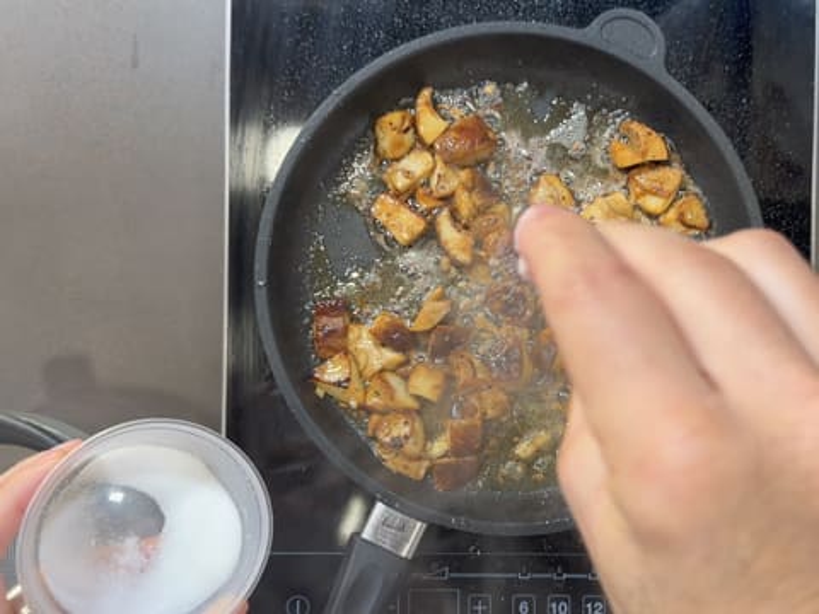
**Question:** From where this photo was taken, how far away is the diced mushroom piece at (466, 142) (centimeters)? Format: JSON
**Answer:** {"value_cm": 71.1}

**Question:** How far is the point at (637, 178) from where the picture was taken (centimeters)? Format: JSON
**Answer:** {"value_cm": 72.1}

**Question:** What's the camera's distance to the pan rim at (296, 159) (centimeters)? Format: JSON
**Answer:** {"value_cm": 67.9}

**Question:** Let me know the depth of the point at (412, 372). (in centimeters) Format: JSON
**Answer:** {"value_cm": 71.8}

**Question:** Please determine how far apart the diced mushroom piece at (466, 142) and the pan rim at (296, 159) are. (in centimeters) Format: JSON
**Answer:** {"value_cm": 9.7}

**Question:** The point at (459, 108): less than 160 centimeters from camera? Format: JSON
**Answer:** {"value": true}

